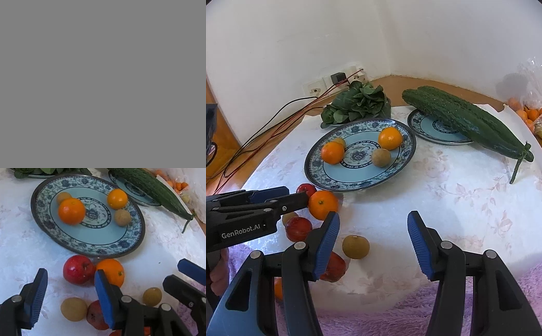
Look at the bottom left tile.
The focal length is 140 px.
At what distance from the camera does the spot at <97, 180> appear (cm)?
23.8cm
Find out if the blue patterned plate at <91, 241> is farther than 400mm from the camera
nope
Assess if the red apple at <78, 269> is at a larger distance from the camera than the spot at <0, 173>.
nope
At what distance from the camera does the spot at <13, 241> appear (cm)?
13.6cm
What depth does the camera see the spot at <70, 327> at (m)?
0.119m
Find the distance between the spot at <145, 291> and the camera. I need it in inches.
6.2in
